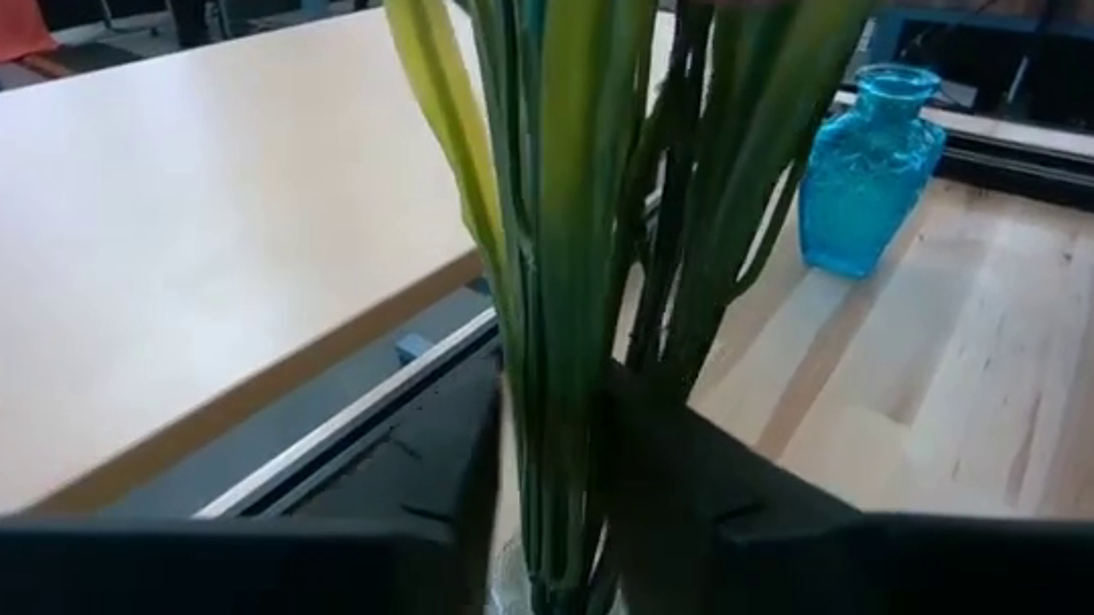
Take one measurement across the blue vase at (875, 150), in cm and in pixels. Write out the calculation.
Real size ≈ 13.3 cm
Opposite edges: (818, 266), (917, 68)
Size in pixels = √((917 − 818)² + (266 − 68)²) = 221 px
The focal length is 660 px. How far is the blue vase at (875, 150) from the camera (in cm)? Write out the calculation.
Distance = focal length × real size / size in pixels = 660 × 13.3 / 221 = 39.7 cm
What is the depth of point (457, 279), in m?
0.479
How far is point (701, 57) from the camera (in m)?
0.085
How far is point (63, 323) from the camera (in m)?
0.415
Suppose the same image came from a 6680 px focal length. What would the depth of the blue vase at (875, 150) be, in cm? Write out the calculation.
Distance = focal length × real size / size in pixels = 6680 × 13.3 / 221 = 402.0 cm
